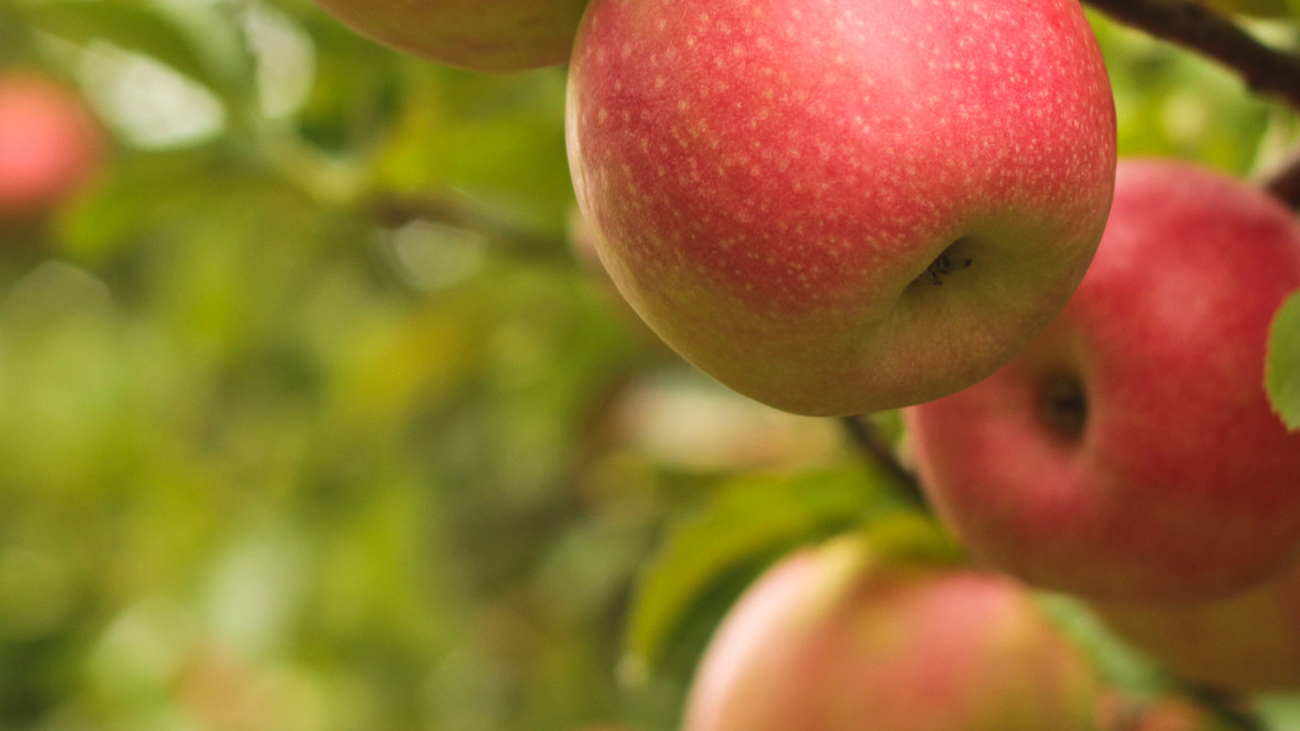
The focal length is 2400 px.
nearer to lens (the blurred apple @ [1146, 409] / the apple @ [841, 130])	the apple
